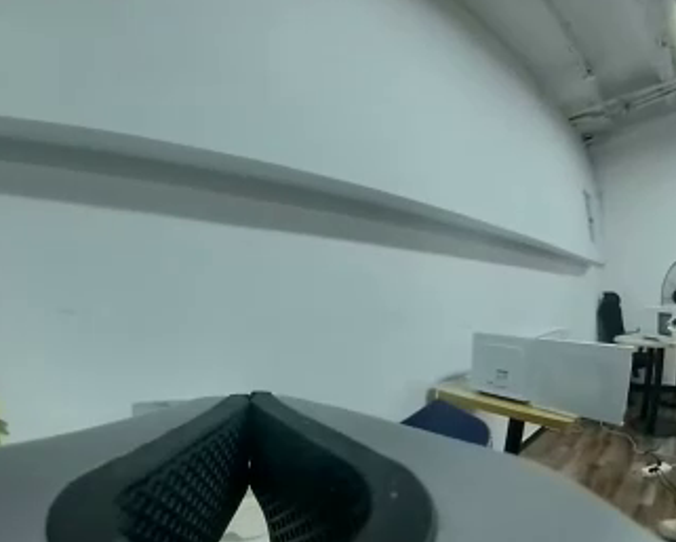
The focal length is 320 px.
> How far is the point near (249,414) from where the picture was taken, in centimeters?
10.0 cm
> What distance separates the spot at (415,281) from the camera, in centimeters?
139.2 cm
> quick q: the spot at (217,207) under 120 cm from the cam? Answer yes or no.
yes
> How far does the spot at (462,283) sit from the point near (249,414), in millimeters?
1646 mm
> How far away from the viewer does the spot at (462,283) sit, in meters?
1.614 m
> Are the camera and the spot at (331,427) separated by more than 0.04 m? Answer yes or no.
yes
